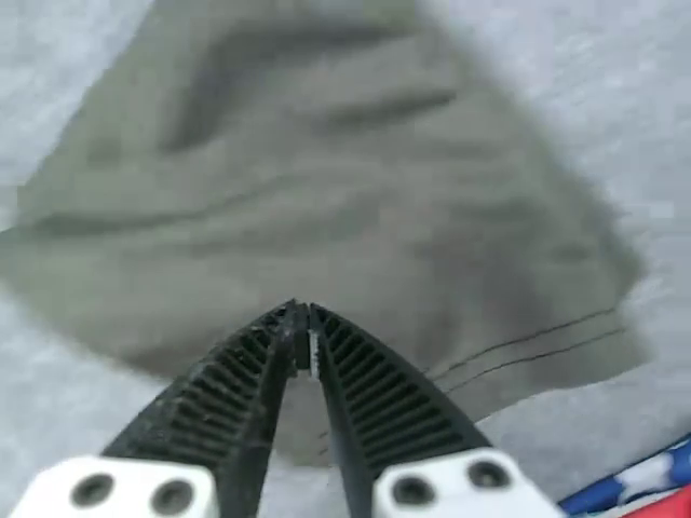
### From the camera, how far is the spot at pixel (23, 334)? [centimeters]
20

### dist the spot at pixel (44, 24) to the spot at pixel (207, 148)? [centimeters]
6

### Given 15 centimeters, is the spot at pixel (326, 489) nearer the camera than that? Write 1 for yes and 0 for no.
0

